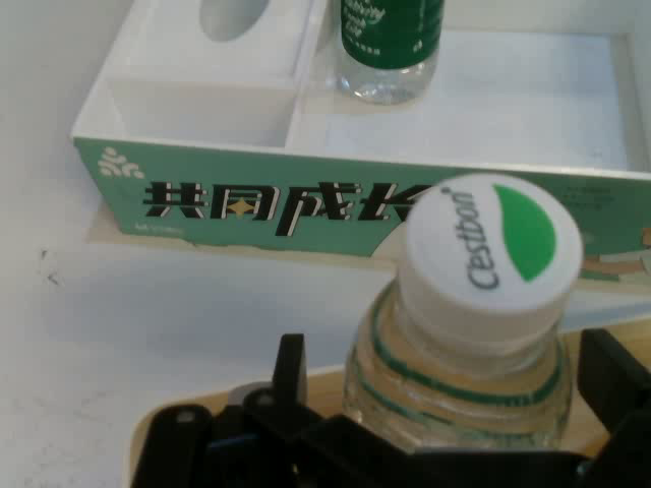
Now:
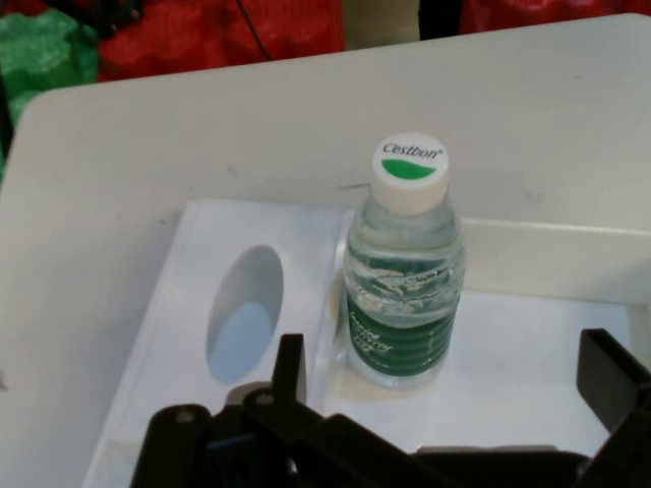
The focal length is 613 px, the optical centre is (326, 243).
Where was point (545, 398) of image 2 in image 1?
[529, 107]
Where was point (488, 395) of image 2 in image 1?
[475, 107]
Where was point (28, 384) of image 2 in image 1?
[23, 113]
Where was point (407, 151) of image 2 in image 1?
out of view
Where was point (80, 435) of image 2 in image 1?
[76, 149]
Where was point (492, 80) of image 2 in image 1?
out of view
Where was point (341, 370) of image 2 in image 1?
[331, 94]
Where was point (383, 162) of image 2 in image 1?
out of view
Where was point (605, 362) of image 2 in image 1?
on the gripper
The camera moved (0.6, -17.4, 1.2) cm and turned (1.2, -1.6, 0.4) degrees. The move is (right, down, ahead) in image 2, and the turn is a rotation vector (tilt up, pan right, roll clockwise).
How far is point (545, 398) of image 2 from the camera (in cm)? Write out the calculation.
Match in image 1: (529, 107)
Lens distortion: small
Without the rotation = (529, 107) rotated by (-1.2, 1.6, -0.4) degrees = (546, 118)
Shift in y = 118 - 398 = -280 px
Pixels from centre = 118 - 243 = -125 px
Depth = (focal length * move down - pixels from centre * move ahead) / shift = (613 * (-17.4) - (-125) * 1.2) / (-280) = (-10666.2 - (-150)) / (-280) = -10516.2 / (-280) = 37.6 cm
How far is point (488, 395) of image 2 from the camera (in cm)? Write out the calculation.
Match in image 1: (475, 107)
Lens distortion: small
Without the rotation = (475, 107) rotated by (-1.2, 1.6, -0.4) degrees = (492, 118)
Shift in y = 118 - 395 = -277 px
Pixels from centre = 118 - 243 = -125 px
Depth = (focal length * move down - pixels from centre * move ahead) / shift = (613 * (-17.4) - (-125) * 1.2) / (-277) = (-10666.2 - (-150)) / (-277) = -10516.2 / (-277) = 38.0 cm
